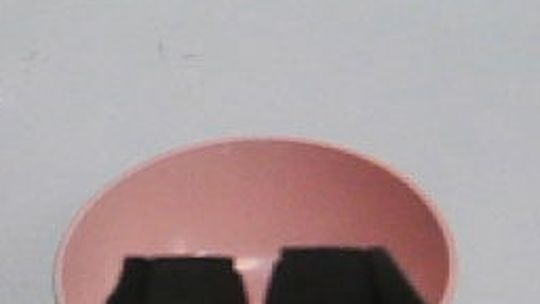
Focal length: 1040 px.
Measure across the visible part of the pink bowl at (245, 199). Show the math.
True span ≈ 13.2 cm
Edges: (59, 253), (439, 216)
Span in the image = √((439 - 59)² + (253 - 216)²) = 382 px
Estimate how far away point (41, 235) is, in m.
0.452
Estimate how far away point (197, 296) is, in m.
0.101
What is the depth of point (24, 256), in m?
0.440
